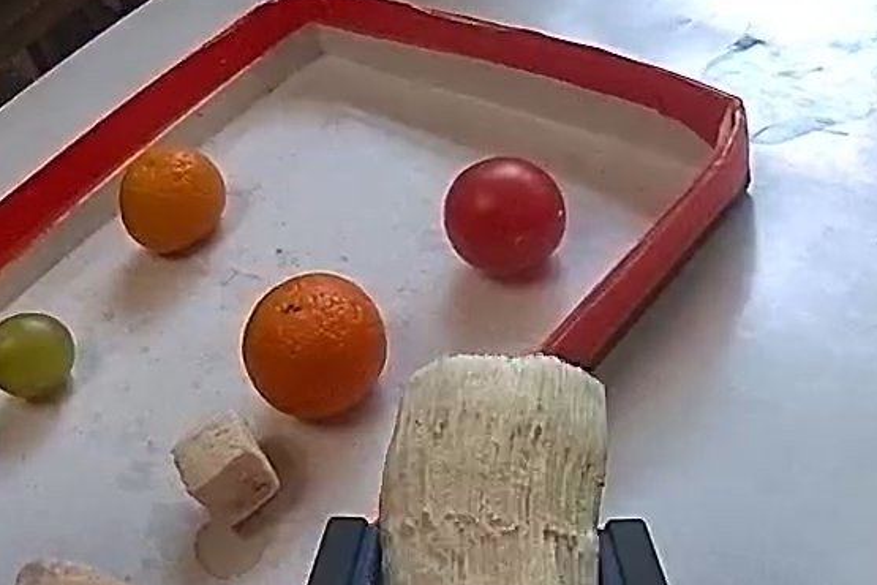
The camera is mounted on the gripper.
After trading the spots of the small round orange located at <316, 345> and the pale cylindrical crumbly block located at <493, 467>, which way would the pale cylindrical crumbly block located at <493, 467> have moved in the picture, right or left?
Left.
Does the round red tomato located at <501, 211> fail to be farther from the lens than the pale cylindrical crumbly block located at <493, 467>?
No.
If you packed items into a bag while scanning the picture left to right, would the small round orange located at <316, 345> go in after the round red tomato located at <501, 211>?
No.
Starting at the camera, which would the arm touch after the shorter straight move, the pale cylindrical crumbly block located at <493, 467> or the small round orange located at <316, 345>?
The pale cylindrical crumbly block.
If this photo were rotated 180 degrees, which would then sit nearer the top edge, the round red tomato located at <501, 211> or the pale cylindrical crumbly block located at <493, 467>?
The pale cylindrical crumbly block.
